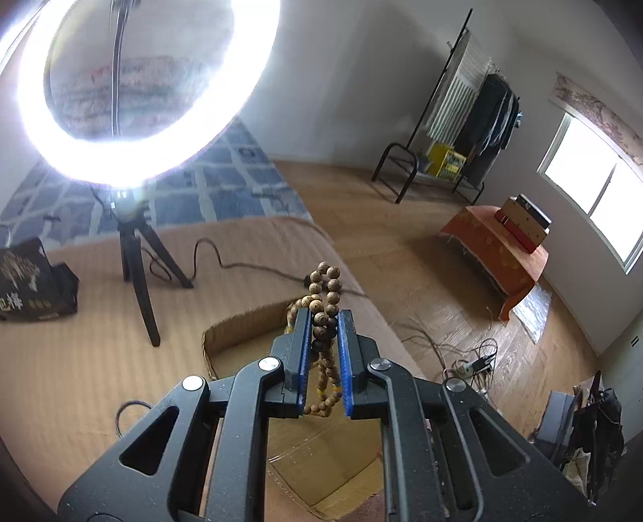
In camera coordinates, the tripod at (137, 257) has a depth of 9 inches.
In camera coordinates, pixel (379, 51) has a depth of 50 inches.
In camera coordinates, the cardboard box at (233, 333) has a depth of 11 inches.
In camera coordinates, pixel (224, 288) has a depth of 15 inches.
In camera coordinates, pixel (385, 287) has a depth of 40 inches.
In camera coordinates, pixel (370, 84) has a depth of 58 inches.
